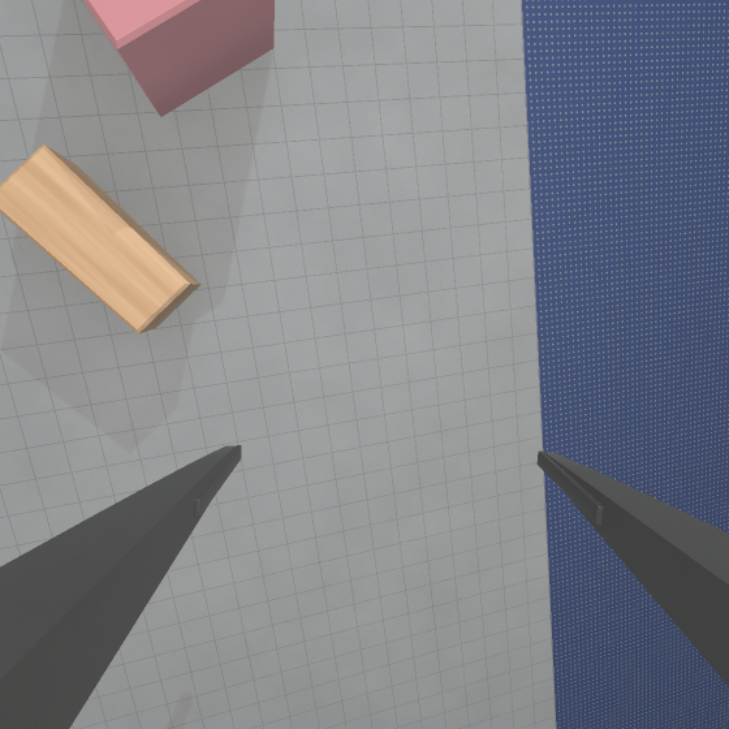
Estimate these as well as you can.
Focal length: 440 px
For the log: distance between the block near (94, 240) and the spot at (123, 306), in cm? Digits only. 2.6
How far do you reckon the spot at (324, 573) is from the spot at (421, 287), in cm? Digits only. 16.3
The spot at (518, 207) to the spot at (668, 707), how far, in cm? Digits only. 205.9
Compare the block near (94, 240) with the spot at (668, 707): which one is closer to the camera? block near (94, 240)
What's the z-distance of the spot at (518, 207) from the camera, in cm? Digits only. 22.9
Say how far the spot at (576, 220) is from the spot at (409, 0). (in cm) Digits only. 111.0
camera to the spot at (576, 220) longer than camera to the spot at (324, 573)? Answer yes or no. yes
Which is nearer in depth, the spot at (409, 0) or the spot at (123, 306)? spot at (123, 306)
